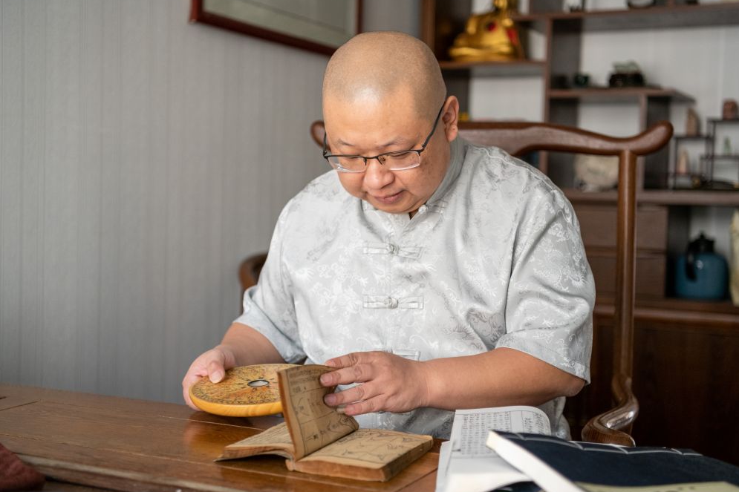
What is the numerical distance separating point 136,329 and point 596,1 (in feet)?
7.96

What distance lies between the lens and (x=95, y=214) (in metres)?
2.02

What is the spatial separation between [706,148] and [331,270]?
86.3 inches

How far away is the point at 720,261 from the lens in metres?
2.91

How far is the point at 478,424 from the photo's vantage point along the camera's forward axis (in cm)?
106

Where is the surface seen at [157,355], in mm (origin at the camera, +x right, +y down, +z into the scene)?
(-613, 318, 2282)

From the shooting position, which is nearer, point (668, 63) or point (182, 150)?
point (182, 150)

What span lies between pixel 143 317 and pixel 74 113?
0.60 m

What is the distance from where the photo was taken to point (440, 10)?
3.51m

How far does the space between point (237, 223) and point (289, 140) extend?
418 mm

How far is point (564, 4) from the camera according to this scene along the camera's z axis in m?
3.46

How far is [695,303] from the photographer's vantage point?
282cm

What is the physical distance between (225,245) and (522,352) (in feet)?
4.71

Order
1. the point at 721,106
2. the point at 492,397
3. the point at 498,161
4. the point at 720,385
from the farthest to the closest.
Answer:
the point at 721,106 → the point at 720,385 → the point at 498,161 → the point at 492,397

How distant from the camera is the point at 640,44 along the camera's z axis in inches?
132

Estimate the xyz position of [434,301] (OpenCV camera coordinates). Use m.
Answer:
(0.12, 0.10, 1.45)

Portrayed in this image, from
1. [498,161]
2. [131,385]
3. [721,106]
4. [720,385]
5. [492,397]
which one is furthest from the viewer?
[721,106]

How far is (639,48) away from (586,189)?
2.27ft

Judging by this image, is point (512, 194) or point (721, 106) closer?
point (512, 194)

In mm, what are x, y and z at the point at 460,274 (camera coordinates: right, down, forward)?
(168, 52, 1457)

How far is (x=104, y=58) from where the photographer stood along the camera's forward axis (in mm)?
2026

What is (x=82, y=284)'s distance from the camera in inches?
78.9

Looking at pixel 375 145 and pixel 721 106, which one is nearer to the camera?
pixel 375 145
